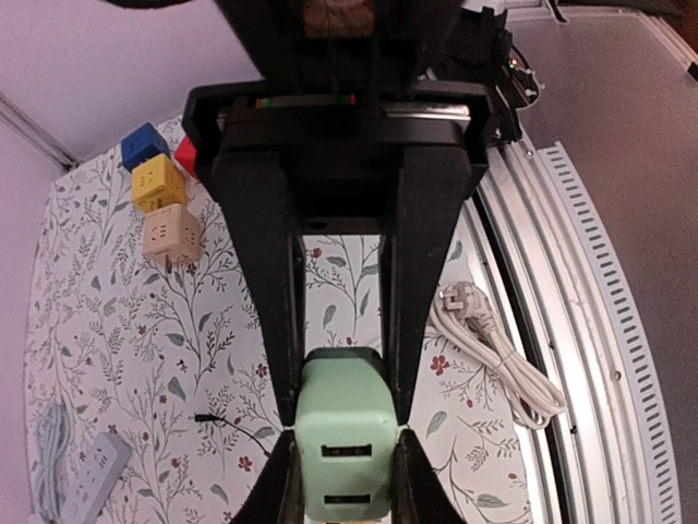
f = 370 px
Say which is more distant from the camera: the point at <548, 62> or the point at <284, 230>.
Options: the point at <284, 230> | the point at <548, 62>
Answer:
the point at <548, 62>
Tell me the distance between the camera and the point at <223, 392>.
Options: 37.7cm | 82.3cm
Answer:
37.7cm
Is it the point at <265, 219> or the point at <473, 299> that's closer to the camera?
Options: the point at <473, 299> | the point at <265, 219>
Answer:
the point at <265, 219>
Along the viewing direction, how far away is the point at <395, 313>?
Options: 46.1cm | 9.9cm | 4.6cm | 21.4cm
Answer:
9.9cm
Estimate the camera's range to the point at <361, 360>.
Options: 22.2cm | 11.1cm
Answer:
11.1cm
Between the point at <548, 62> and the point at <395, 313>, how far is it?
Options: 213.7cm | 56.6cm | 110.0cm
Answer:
56.6cm
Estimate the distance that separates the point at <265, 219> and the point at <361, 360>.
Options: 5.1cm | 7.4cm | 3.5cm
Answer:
5.1cm
